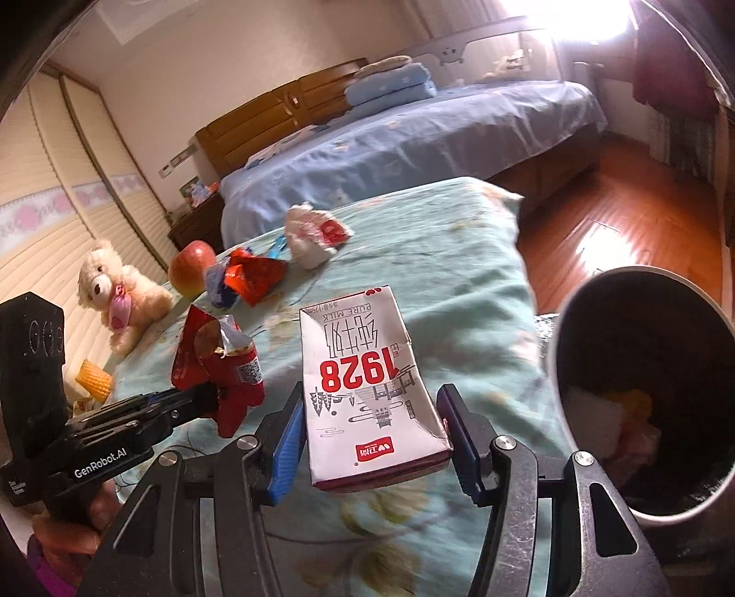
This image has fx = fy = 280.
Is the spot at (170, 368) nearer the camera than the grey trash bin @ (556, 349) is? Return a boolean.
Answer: false
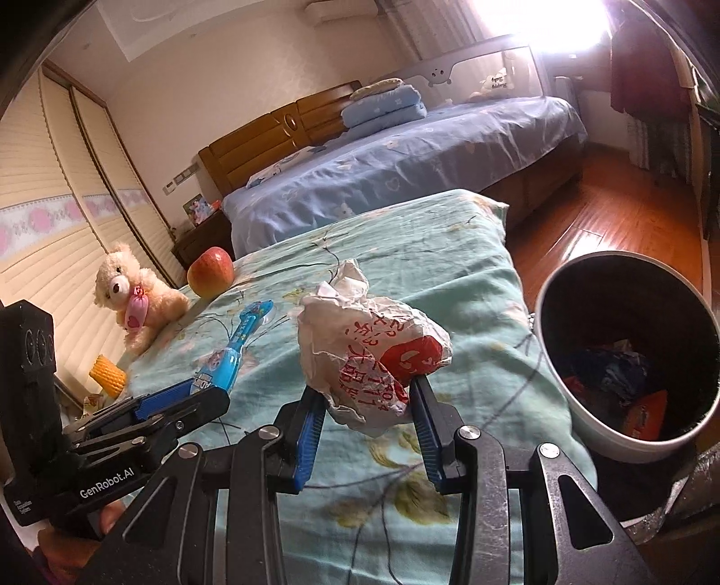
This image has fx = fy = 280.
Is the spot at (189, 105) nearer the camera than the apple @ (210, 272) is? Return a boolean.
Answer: false
